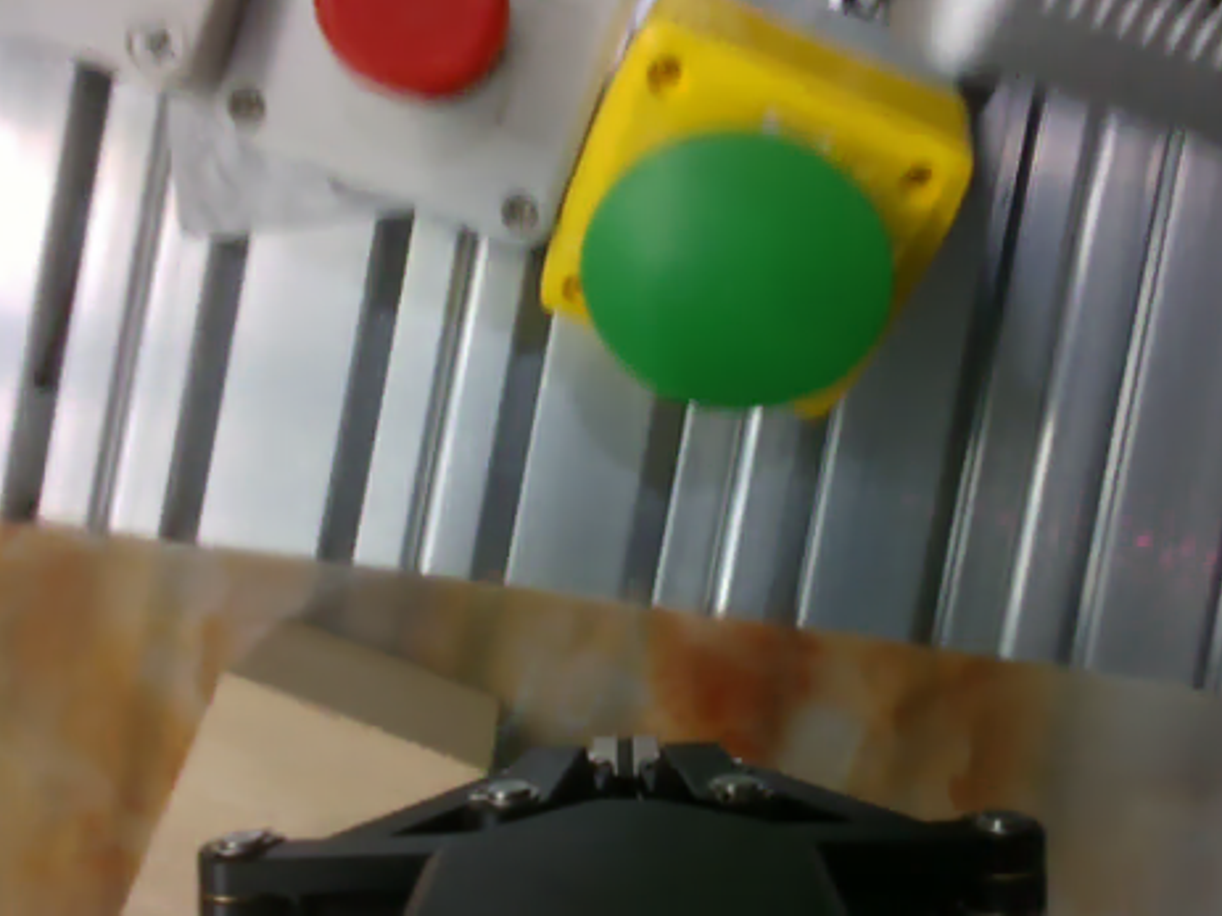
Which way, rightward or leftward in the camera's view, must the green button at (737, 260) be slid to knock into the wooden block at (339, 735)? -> leftward
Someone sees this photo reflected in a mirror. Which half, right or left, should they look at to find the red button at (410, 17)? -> right
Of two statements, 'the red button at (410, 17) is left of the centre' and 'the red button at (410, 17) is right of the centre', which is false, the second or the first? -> the second
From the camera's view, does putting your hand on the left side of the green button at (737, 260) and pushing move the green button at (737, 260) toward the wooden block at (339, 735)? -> no
